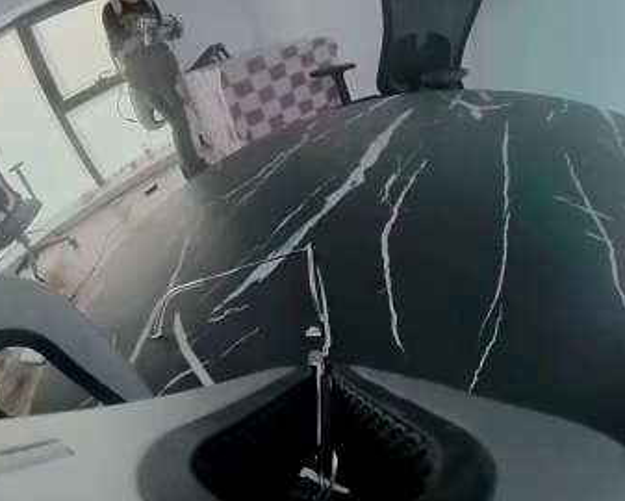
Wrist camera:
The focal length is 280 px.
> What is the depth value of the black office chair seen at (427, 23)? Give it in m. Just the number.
0.950
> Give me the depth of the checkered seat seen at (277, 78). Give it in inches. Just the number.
44.6
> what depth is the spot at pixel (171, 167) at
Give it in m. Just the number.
2.363
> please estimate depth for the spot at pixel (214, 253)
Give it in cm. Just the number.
24.4
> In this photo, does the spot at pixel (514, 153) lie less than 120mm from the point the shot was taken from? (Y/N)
N
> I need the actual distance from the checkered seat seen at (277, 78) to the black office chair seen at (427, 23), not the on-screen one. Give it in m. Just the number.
0.739
